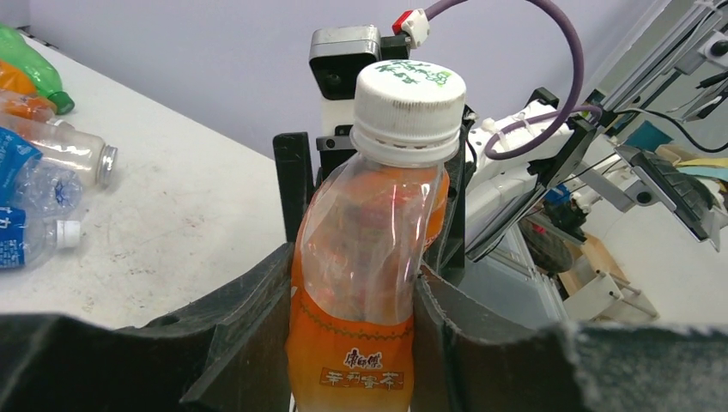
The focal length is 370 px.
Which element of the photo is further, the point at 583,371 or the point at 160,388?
the point at 160,388

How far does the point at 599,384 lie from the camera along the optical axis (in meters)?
0.030

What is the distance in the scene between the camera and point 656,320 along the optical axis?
6.660 feet

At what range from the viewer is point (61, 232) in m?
0.401

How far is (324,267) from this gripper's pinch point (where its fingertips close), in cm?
4.4

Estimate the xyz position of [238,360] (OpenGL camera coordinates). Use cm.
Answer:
(-2.4, -2.9, -7.2)

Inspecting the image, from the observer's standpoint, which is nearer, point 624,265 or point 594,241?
point 624,265

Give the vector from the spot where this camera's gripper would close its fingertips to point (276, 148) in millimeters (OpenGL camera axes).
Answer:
(-49, 57, -88)

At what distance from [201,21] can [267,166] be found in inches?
11.43

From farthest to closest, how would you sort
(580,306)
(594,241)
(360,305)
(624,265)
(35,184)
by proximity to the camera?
1. (594,241)
2. (624,265)
3. (580,306)
4. (35,184)
5. (360,305)

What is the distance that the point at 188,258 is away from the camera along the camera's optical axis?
0.506 meters

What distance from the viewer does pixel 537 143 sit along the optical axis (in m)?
0.428

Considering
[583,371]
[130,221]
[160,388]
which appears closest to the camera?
[583,371]

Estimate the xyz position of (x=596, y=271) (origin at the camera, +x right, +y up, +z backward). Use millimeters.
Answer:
(1412, -369, -2219)

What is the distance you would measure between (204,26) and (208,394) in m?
0.781

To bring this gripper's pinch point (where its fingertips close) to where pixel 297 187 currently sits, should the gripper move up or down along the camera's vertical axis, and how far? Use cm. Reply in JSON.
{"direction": "up", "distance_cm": 3.1}

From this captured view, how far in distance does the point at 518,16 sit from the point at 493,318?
2.504ft

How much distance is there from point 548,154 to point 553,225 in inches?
41.30

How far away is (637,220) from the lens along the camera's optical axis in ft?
7.782

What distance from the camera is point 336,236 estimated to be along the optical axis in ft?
0.351

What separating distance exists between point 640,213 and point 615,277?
534 mm

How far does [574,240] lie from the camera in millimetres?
1399

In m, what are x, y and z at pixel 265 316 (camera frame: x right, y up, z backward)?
(-0.024, -0.026, -0.091)

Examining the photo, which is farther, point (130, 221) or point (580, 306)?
point (580, 306)

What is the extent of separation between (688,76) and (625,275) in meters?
2.111

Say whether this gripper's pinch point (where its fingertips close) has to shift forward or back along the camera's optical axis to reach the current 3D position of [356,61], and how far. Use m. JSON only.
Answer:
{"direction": "forward", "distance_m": 0.066}

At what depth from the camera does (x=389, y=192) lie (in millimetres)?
104
